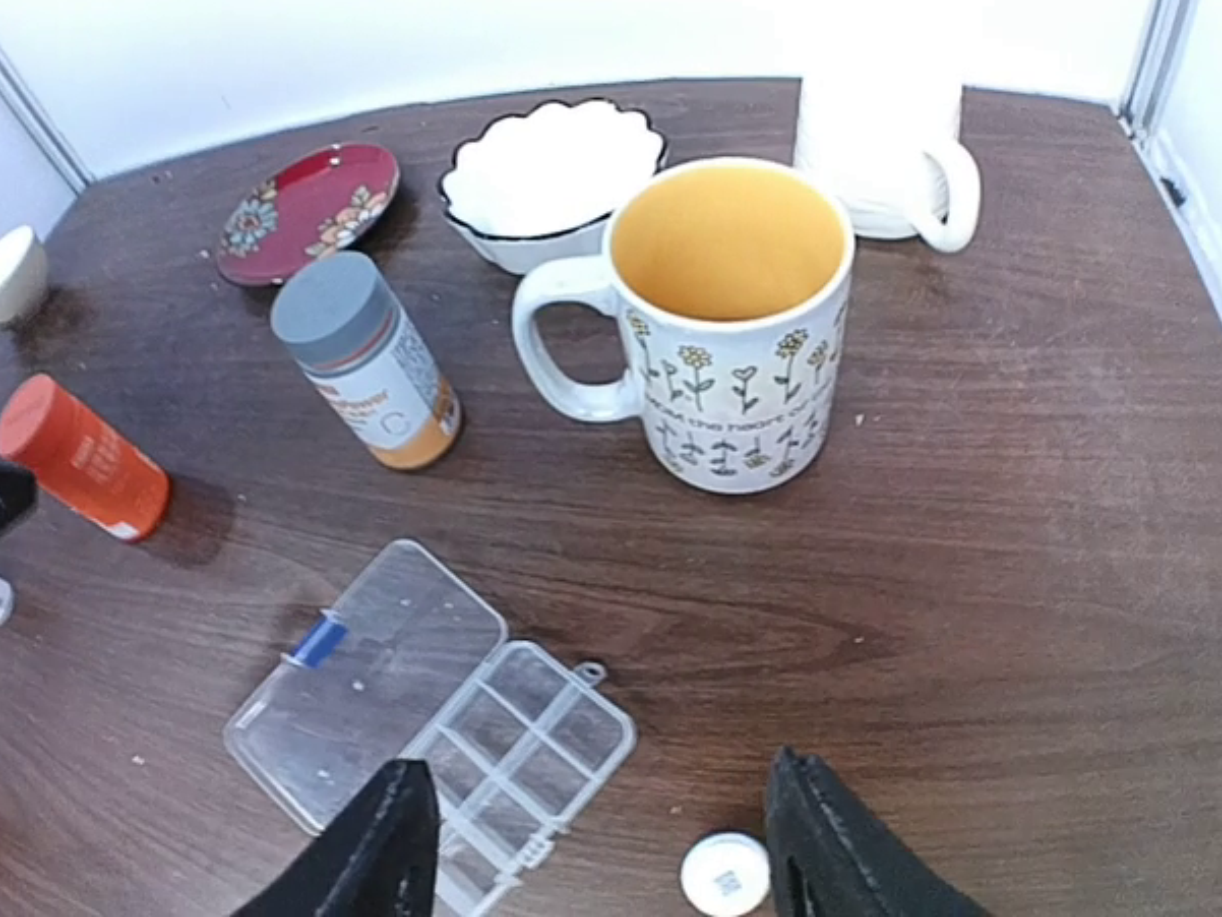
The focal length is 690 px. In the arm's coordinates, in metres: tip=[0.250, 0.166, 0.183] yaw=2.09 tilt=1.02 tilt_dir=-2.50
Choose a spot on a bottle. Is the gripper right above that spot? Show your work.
Bottle: at (342, 322)
Where the gripper would land: (691, 817)
Offset right in the picture ≈ -0.114 m
Offset up in the picture ≈ 0.172 m
Picture right, in the arm's axes = (cos(yaw), sin(yaw)) = (cos(2.09), sin(2.09)) = (-0.496, 0.868)
Picture up, in the arm's axes = (-sin(yaw), cos(yaw)) = (-0.868, -0.496)
Move = offset right × picture right + offset up × picture up = -0.114 × (-0.496, 0.868) + 0.172 × (-0.868, -0.496) = (-0.093, -0.184) m
Target = tip + move = (0.250, 0.166) + (-0.093, -0.184) = (0.157, -0.018) m
Distance to move = √((-0.093)² + (-0.184)²) = 0.206 m
Lined up (within 0.02 m)? 0.206 ≥ 0.02, so no
